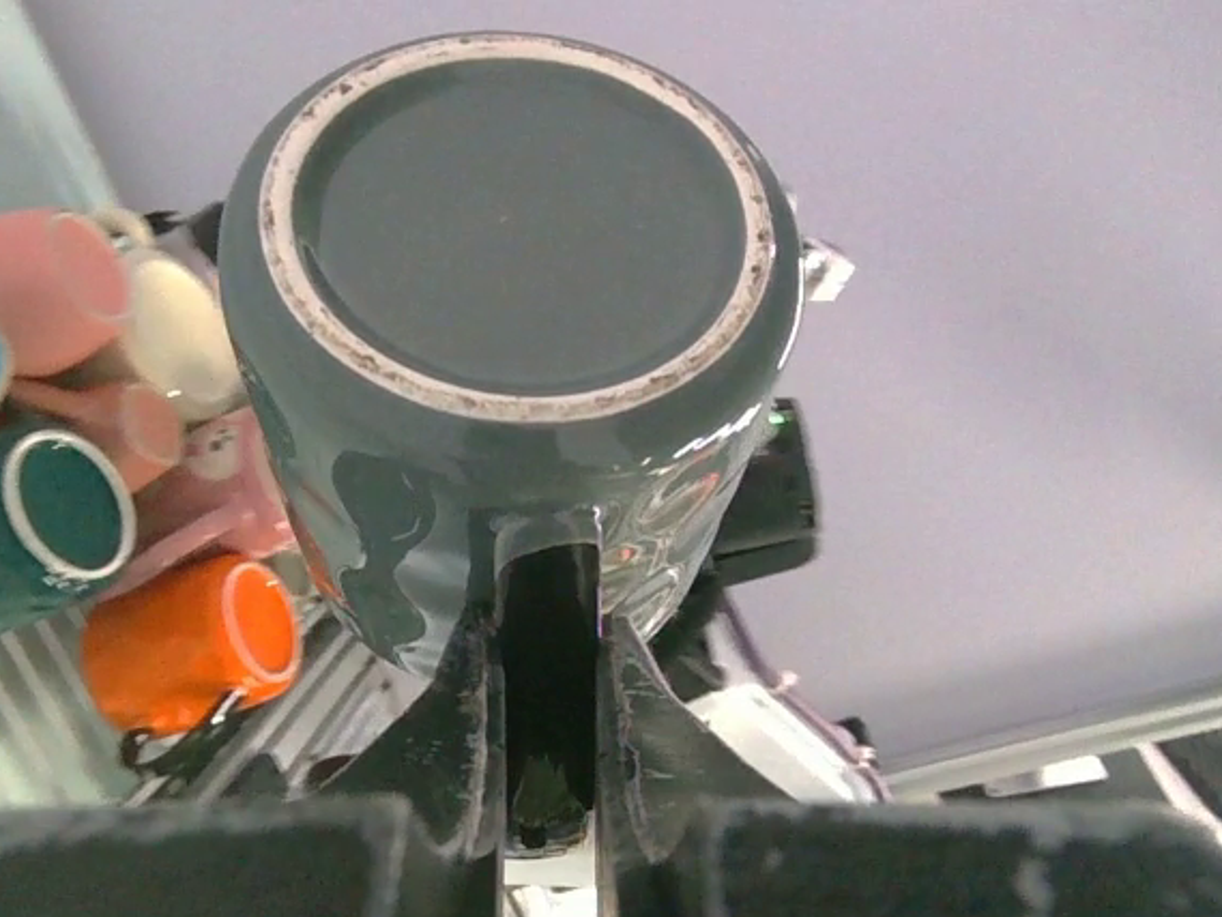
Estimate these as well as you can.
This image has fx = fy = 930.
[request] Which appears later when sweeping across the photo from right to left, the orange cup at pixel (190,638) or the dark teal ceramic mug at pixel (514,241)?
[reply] The orange cup
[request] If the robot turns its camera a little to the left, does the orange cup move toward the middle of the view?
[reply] Yes
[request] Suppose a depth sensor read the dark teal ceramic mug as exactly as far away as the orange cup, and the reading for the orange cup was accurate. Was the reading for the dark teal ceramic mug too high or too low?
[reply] Too high
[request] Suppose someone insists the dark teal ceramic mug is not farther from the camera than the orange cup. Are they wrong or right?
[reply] Right
